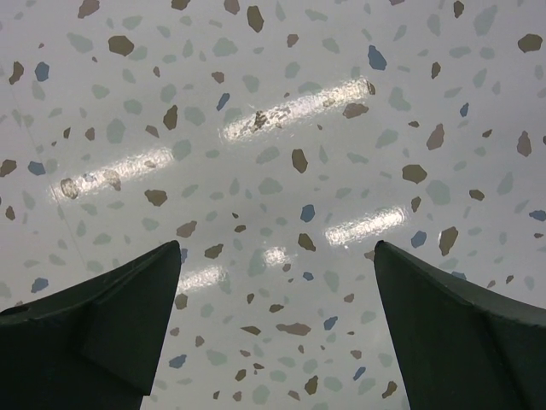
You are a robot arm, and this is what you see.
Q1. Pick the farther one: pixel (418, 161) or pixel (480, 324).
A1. pixel (418, 161)

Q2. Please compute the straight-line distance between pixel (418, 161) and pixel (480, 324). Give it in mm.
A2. 233 mm

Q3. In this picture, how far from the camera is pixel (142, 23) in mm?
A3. 271 mm

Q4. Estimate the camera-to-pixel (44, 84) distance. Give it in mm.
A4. 279 mm

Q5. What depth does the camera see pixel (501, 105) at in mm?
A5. 274 mm

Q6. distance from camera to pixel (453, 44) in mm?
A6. 268 mm

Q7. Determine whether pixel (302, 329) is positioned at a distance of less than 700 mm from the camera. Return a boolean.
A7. true

